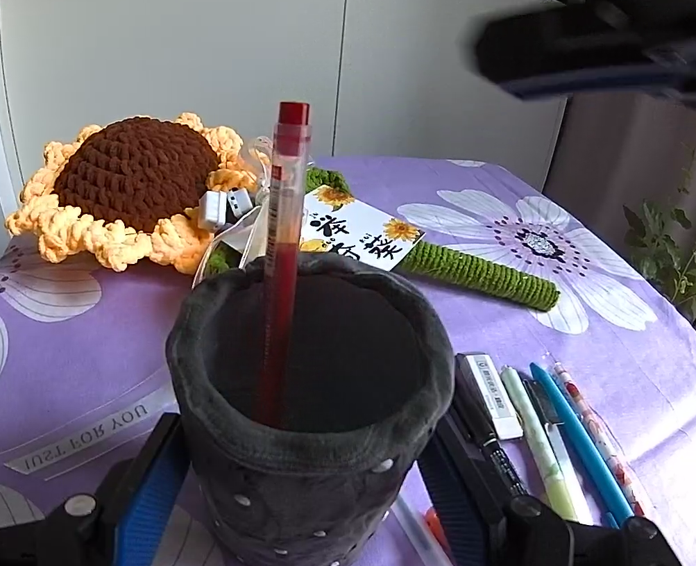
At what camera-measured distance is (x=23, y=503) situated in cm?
12.7

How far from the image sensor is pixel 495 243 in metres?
0.372

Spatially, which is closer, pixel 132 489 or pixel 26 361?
pixel 132 489

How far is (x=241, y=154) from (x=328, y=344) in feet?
0.789

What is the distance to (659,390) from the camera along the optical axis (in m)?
0.239

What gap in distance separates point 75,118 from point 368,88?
470 mm

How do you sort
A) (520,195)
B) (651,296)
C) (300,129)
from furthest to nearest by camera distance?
(520,195)
(651,296)
(300,129)

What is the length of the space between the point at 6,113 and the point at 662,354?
839 mm

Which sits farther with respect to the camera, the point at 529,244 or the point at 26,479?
the point at 529,244

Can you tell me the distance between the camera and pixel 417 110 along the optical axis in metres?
0.719

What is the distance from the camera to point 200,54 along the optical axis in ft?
1.751

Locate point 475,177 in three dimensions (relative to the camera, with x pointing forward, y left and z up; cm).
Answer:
(50.6, -16.1, 13.3)

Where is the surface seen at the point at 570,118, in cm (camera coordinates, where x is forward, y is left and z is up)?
(86.0, -53.2, 39.4)

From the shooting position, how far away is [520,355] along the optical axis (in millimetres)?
255

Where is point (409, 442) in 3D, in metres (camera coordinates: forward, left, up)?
(0.084, -0.013, -0.033)

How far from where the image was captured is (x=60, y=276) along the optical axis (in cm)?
25.9

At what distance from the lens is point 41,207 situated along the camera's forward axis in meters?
0.237

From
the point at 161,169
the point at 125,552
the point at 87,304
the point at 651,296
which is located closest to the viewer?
the point at 125,552

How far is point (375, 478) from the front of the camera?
86 mm

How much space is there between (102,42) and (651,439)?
73.8 cm

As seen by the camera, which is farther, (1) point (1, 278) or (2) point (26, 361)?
(1) point (1, 278)

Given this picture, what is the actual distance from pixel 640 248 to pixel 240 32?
27.38 inches

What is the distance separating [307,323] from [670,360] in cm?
31.2
